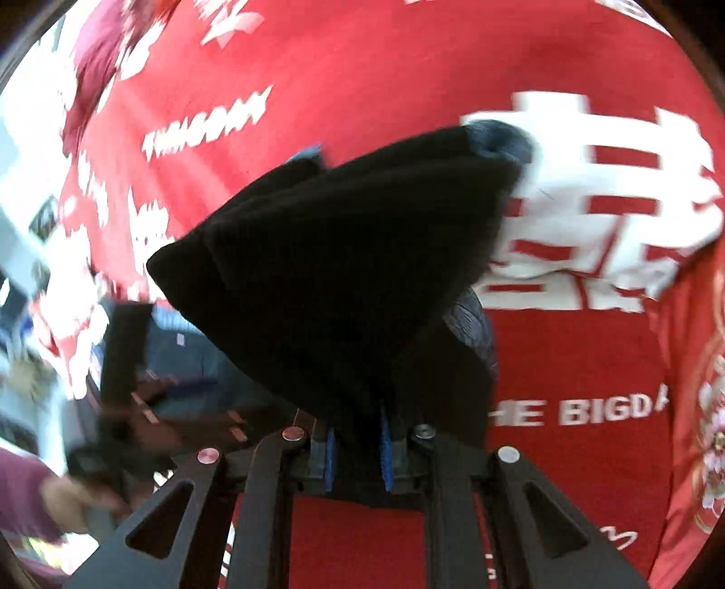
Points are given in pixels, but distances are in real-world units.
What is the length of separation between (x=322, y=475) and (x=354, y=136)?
0.881ft

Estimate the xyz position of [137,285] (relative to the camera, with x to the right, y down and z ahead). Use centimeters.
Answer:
(-55.7, -5.9, 54.8)

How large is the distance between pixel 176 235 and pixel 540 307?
1.844 feet

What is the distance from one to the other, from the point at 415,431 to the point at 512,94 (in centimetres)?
25.9

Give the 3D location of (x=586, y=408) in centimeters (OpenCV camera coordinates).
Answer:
(20.7, 9.0, 17.7)

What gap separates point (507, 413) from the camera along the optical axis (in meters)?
0.207

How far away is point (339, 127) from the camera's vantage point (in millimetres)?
230

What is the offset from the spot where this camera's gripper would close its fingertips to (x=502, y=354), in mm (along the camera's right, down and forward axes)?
(139, 8, 113)

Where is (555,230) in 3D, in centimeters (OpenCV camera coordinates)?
(19.5, -7.7, 21.7)

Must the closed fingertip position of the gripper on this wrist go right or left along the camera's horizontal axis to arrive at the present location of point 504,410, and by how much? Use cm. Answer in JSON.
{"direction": "right", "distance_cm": 12.8}

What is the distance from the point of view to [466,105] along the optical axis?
179 millimetres

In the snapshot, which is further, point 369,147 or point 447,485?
point 369,147

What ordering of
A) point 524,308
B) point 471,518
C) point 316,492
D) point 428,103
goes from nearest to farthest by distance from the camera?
point 471,518, point 316,492, point 428,103, point 524,308

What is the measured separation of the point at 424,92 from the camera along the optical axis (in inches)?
7.28

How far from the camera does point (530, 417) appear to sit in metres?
0.197

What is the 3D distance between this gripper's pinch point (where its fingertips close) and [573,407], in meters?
0.208

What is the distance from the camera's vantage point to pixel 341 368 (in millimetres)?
82

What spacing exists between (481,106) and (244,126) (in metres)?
0.258

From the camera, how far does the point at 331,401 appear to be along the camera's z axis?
0.083 metres

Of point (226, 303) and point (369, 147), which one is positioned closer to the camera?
point (226, 303)

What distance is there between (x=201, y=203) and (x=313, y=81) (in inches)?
9.91

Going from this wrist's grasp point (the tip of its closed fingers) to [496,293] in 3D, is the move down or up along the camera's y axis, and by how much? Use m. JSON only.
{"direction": "up", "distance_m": 0.053}

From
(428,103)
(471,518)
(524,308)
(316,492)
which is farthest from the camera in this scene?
(524,308)

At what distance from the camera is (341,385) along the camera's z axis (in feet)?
0.275

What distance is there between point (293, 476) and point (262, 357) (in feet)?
0.114

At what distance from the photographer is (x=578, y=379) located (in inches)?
7.71
